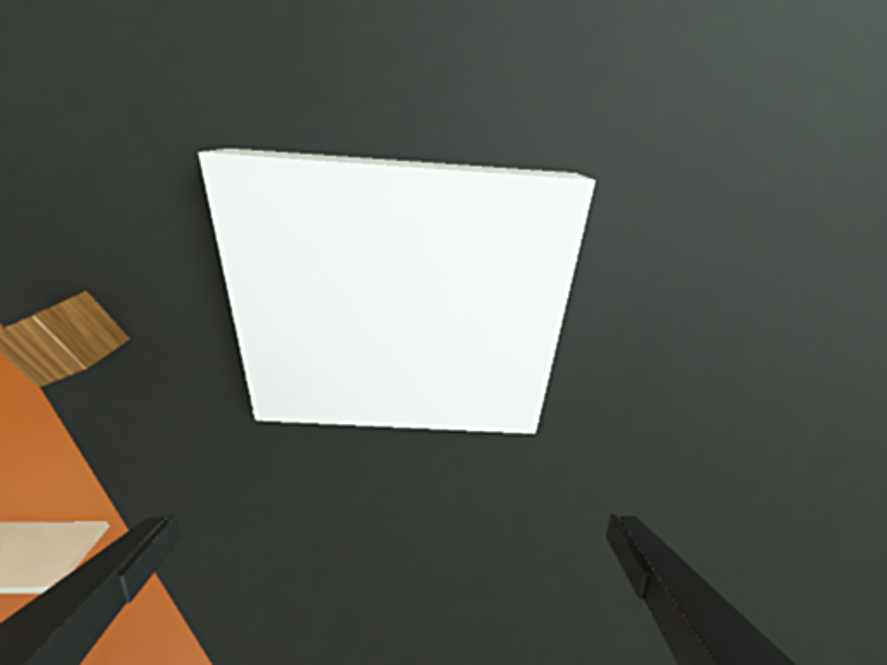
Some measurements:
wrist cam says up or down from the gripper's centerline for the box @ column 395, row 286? It's up.
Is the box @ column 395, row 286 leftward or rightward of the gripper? Left!
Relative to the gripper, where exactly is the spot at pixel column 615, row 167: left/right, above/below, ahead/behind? The move is 0.138 m right, 0.106 m up and 0.215 m forward.
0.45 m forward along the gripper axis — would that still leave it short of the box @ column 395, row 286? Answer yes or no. no
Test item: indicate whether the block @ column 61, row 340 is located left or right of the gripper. Pretty sure it's left.
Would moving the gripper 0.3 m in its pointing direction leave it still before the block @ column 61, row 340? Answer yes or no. no
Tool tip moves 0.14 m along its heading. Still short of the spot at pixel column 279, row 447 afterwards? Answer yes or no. yes
